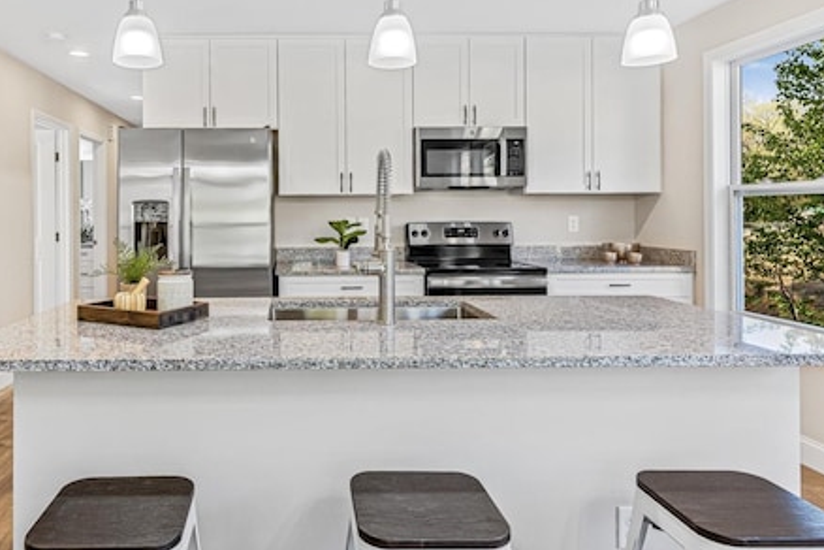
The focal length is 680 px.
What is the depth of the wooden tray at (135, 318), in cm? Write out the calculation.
Edge pixels: (76, 313), (208, 315)
Real size: about 38.0 cm
Size in the image = sqrt((208 - 76)^2 + (315 - 313)^2) = 132 px
Depth = focal length * real size / size in the image = 680 * 38.0 / 132 = 195.8 cm
